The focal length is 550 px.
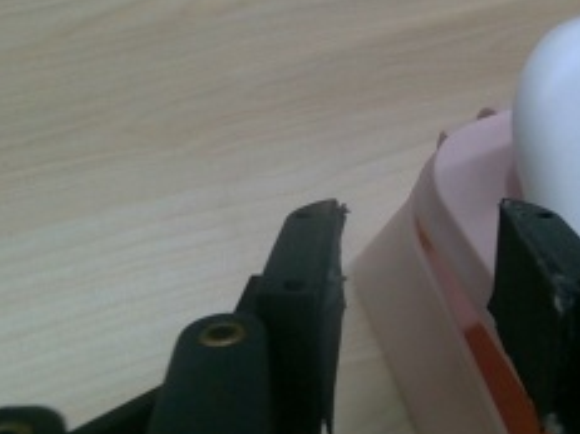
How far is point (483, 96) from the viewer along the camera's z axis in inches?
13.32

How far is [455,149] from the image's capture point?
0.174 m

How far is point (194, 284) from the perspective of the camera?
29.4 centimetres

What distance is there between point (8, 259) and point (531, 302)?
27.2 cm

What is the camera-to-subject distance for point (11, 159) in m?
0.302

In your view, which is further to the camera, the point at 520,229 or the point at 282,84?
the point at 282,84

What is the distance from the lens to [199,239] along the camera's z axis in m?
0.300

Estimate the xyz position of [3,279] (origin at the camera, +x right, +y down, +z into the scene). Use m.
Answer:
(-0.138, 0.031, 0.287)

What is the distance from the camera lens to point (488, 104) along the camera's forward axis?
1.107 feet

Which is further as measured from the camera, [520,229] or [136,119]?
[136,119]

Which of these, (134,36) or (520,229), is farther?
(134,36)

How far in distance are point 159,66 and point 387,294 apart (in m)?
0.185

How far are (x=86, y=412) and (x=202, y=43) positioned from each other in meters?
0.207

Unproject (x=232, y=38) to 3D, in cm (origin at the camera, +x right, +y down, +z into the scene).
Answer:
(-3.3, -10.6, 33.1)

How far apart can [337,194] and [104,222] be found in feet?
0.409

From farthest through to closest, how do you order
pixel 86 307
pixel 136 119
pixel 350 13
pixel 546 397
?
pixel 350 13
pixel 136 119
pixel 86 307
pixel 546 397

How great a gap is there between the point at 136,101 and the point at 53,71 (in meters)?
0.046

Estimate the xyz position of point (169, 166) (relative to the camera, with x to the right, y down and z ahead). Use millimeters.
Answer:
(-64, -27, 309)

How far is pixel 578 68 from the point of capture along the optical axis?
126 mm

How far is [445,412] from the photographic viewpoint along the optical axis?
9.19 inches

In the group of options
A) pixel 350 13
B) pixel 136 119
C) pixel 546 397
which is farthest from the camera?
pixel 350 13

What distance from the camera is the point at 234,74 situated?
326mm

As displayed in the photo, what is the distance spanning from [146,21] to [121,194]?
0.105 m
